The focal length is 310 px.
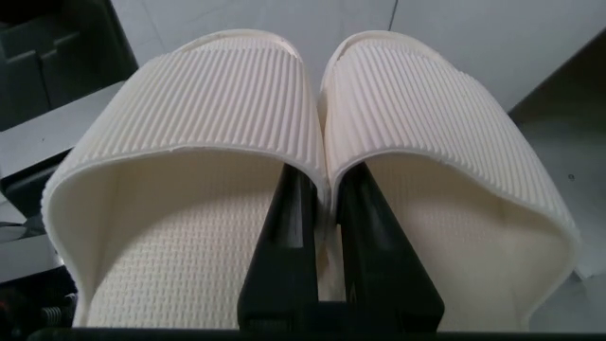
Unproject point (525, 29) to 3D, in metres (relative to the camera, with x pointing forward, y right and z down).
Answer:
(0.361, 0.268, -0.165)

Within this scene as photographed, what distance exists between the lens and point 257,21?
83.0 centimetres

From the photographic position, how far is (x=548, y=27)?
13.27 inches

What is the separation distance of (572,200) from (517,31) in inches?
11.31

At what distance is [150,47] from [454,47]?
2.660 ft

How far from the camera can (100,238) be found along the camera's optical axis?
123 mm

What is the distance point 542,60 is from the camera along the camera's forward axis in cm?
36.0

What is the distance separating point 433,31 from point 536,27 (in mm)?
175

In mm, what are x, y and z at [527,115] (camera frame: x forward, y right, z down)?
(518, 387, -92)

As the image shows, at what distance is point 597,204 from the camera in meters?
0.46

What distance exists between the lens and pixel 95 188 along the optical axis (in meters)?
0.12

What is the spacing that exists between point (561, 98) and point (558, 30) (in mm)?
248

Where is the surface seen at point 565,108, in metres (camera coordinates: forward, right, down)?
(0.510, 0.446, -0.102)

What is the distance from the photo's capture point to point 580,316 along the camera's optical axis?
0.38 m

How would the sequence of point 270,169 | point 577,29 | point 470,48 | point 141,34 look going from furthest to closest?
point 141,34 > point 470,48 > point 577,29 > point 270,169

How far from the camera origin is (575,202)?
47.1cm

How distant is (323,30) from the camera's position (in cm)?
79.1

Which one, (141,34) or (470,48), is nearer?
(470,48)

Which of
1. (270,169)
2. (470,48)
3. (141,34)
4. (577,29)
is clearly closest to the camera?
(270,169)

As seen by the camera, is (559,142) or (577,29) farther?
(559,142)

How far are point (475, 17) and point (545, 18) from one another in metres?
0.10

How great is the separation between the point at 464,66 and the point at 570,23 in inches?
6.47
